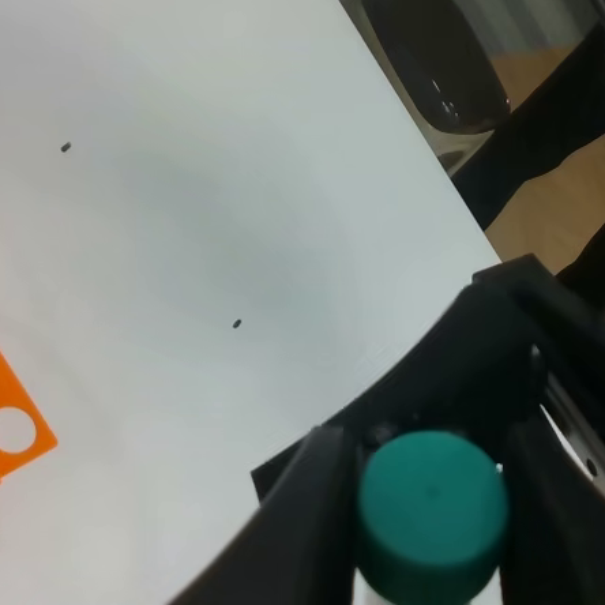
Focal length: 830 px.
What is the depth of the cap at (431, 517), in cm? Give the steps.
Real size: about 1.8 cm
Edges: (359, 517), (507, 517)
Size in pixels = 507 - 359 = 148 px
Distance = focal length * real size / size in pixels = 830 * 1.8 / 148 = 10.1 cm
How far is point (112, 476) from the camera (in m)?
0.346
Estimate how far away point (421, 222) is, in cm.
56.1
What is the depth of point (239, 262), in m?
0.440
